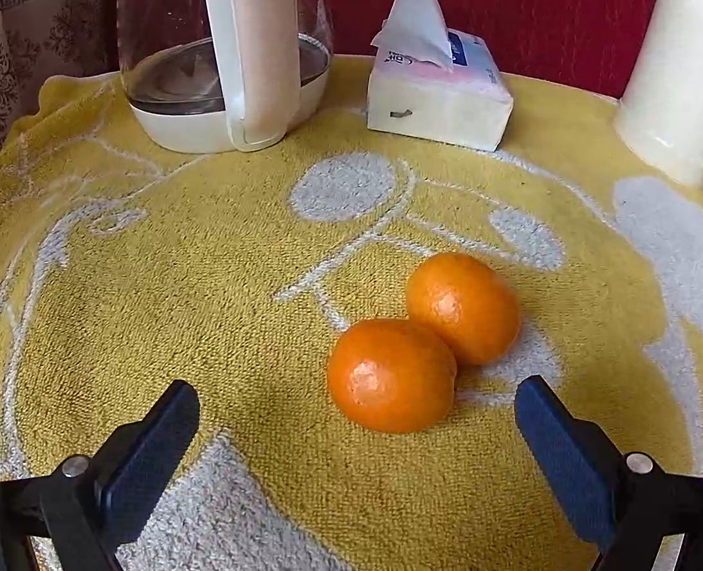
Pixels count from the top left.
Q1. How far is it from the point at 176,305 over to the towel near 167,281?
A1. approximately 1.4 centimeters

Q2. Which is at a greater distance from the camera, the towel near 167,281 or the point at 331,38?
A2. the point at 331,38

Q3. Give me the depth of the tissue pack near 437,94.
A3. approximately 22.4 centimeters

